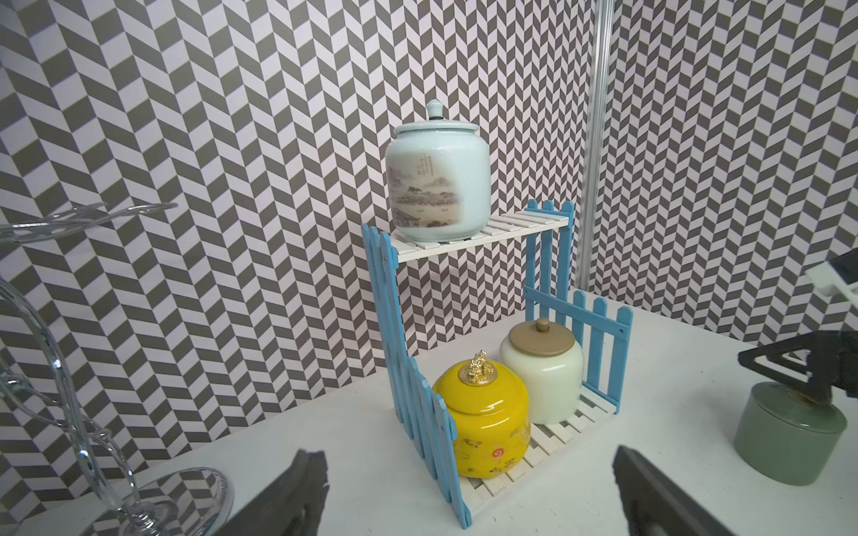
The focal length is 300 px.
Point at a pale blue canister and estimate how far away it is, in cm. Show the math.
Location: (435, 180)
Edge pixels: (386, 173), (490, 168)
Size in pixels = sqrt((490 - 386)**2 + (173 - 168)**2) = 104 px
Physical size ~ 11.9 cm
Distance = focal length * physical size / size in pixels = 300 * 11.9 / 104 = 34.3 cm
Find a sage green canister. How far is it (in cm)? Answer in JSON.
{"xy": [790, 437], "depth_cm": 34.0}
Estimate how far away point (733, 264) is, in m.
0.665
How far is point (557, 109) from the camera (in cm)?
75.2
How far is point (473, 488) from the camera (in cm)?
36.8
